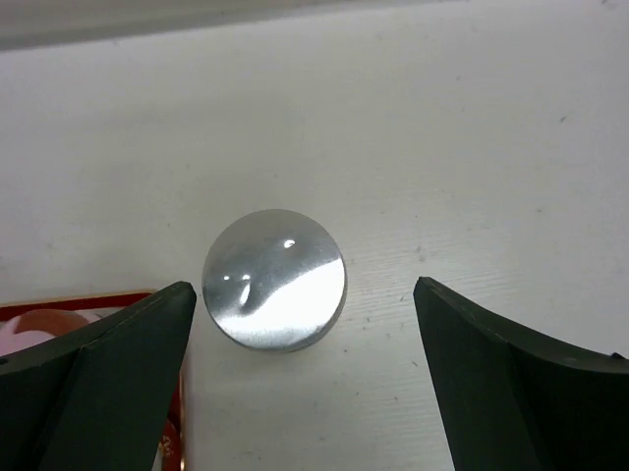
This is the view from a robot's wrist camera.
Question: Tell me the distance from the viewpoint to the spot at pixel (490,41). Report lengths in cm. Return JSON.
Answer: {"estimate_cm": 36.2}

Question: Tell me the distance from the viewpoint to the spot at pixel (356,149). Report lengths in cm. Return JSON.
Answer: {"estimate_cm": 33.4}

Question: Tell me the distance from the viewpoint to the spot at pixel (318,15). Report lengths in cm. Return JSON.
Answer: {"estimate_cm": 37.6}

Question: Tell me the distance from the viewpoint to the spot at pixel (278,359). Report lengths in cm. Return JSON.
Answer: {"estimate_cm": 28.9}

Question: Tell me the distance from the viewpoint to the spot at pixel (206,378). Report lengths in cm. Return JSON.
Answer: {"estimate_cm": 28.7}

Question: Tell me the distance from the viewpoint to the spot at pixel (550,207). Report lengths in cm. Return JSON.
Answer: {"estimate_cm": 31.6}

